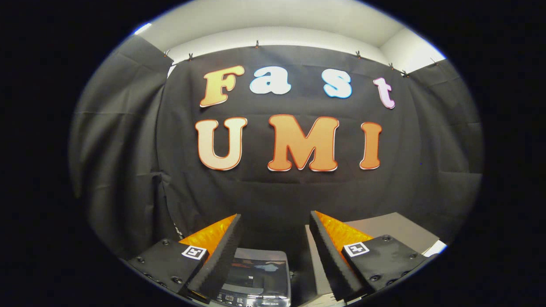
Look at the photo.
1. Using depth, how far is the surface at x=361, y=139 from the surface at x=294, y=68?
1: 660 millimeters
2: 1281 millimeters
1
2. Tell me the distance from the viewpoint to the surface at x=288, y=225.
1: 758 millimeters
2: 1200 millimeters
1
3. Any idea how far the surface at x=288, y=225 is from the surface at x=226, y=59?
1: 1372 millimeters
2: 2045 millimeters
1
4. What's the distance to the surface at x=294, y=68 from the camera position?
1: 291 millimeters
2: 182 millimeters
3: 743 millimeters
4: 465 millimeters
3
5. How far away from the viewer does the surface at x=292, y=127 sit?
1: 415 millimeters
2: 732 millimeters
2
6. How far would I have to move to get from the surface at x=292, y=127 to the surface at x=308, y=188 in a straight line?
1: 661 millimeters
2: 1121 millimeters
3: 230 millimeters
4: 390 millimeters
4
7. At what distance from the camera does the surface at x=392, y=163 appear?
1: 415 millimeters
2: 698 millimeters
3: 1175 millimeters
2
